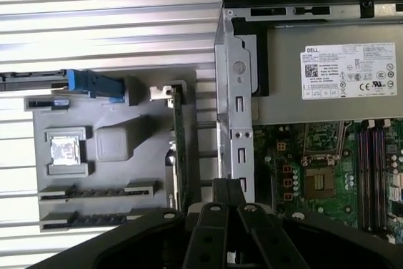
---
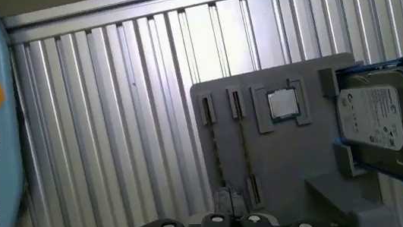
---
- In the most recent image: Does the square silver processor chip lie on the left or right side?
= right
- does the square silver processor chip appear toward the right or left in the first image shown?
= left
